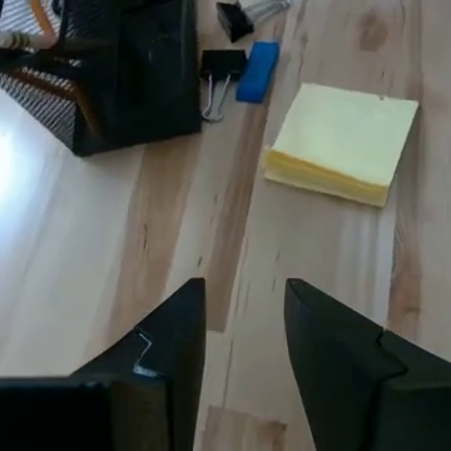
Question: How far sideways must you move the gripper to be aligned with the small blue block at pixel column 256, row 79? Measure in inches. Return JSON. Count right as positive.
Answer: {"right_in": 0.7}

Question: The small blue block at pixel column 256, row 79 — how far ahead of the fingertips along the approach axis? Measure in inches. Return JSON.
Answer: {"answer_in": 8.5}

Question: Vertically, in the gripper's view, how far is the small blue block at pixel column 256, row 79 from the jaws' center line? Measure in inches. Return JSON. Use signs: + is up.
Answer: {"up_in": 2.2}

